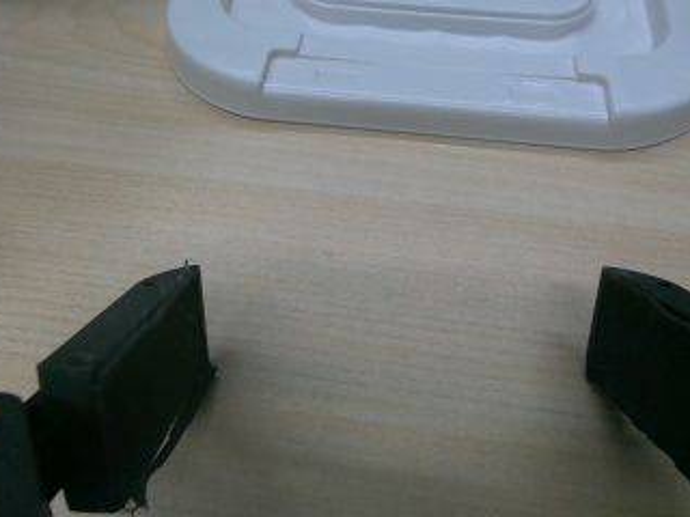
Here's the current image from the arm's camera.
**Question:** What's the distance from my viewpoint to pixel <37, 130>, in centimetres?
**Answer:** 13.6 cm

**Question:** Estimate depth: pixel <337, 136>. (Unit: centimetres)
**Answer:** 13.2 cm

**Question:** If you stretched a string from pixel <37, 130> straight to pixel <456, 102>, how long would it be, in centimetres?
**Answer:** 11.9 cm

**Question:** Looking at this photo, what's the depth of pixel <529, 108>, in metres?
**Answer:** 0.121 m

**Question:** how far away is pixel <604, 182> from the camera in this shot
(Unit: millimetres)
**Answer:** 122 mm

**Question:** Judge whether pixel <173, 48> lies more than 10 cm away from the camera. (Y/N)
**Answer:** Y

